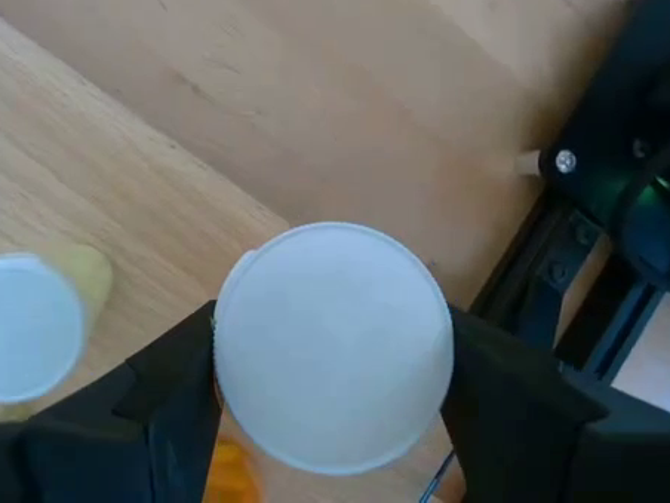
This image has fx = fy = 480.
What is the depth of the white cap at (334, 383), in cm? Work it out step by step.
Physical size ≈ 4.5 cm
Endpoints: (334, 223), (334, 474)
Size in pixels = 474 − 223 = 251 px
Depth = focal length × physical size / size in pixels = 480 × 4.5 / 251 = 8.6 cm
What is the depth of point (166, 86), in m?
0.195
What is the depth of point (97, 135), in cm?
15.0
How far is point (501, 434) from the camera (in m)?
0.078
